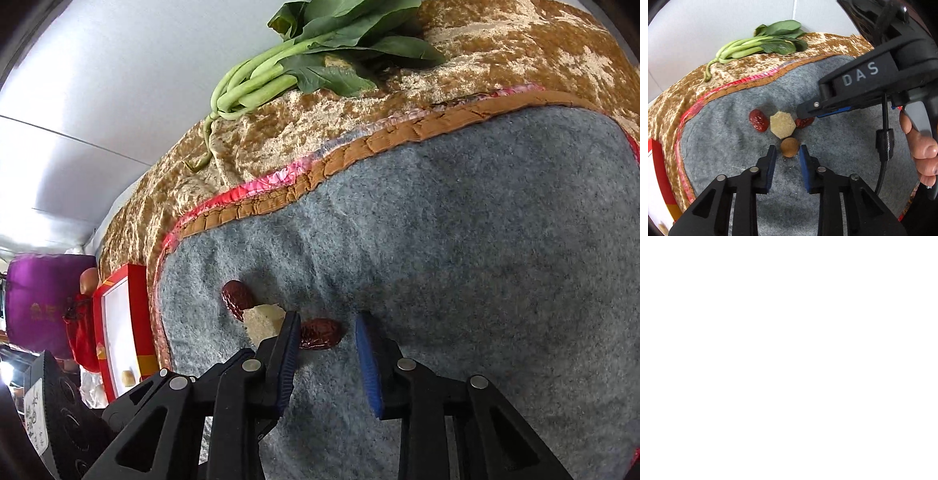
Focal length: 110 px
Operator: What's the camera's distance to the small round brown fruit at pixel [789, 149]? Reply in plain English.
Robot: The small round brown fruit at pixel [789, 149] sits about 4.6in away.
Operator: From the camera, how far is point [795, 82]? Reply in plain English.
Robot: Close to 6.3in.
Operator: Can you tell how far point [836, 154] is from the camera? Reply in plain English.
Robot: Estimated at 5.1in.
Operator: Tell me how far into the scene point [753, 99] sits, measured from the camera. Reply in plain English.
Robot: Point [753, 99] sits about 5.6in away.
